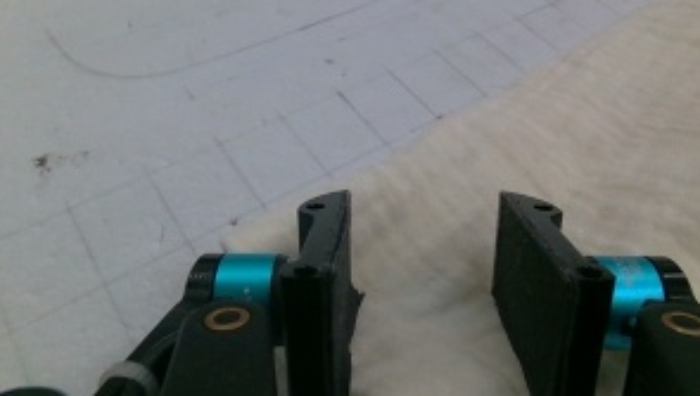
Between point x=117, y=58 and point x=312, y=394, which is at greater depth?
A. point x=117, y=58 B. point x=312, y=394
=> A. point x=117, y=58
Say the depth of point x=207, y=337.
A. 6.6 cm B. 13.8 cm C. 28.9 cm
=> A. 6.6 cm
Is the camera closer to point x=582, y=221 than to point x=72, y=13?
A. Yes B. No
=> A. Yes
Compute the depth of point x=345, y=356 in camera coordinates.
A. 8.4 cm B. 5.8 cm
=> A. 8.4 cm
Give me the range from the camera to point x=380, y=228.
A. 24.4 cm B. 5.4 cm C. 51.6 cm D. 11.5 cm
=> D. 11.5 cm
